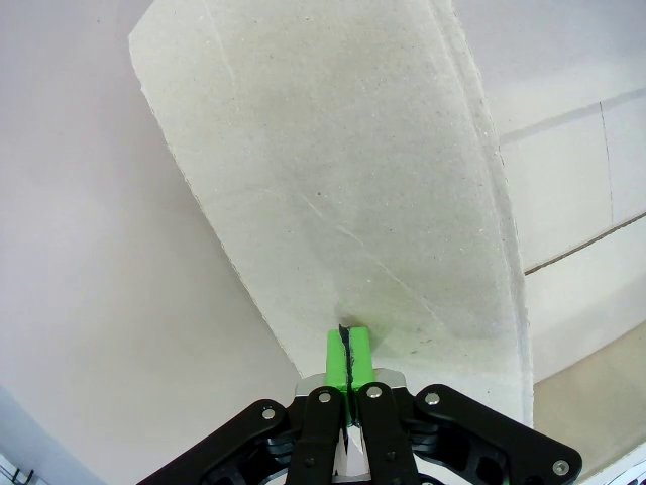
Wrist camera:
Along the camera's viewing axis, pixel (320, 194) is 12.0 cm out.
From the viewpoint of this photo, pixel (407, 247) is 11.7 cm away.
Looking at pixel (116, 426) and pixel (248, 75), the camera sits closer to pixel (248, 75).
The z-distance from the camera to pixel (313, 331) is 15.4 cm.
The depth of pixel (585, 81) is 16.3 cm.
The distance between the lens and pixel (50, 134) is 17.6 cm.
